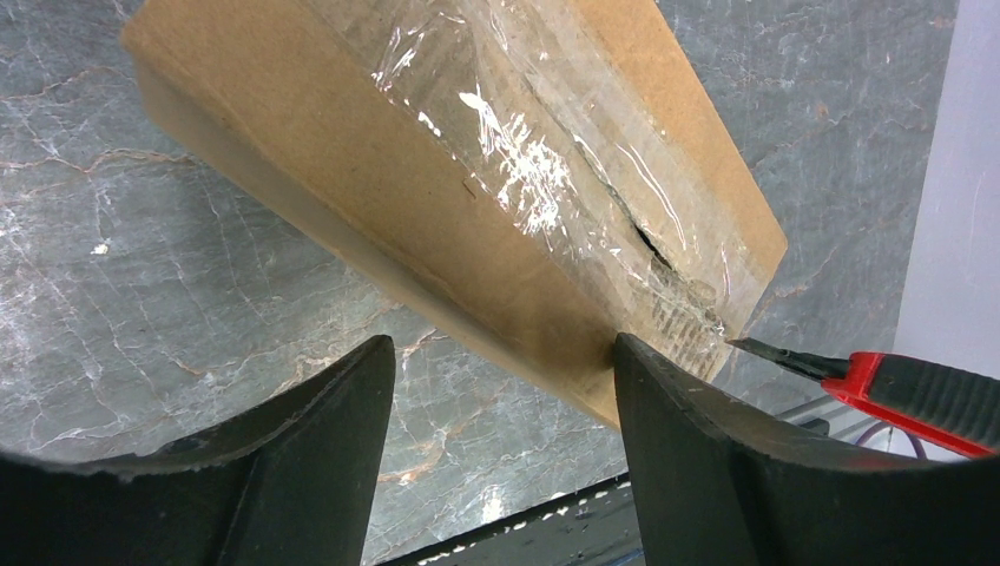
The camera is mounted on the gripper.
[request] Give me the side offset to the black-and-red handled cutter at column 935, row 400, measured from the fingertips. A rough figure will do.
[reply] Around 12 centimeters to the right.
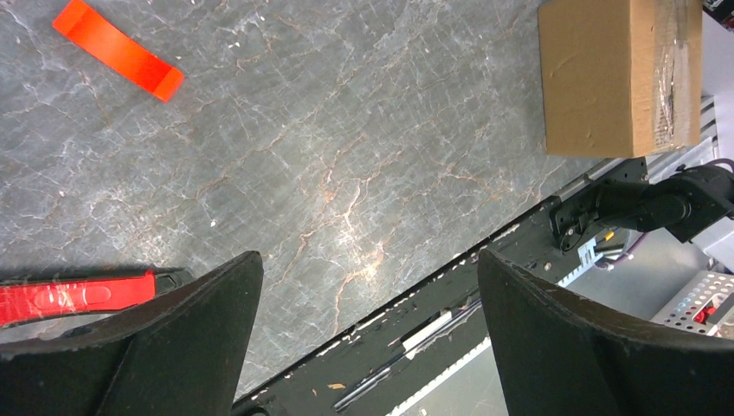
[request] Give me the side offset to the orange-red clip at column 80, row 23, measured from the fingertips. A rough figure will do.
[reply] Around 19 centimeters to the left.
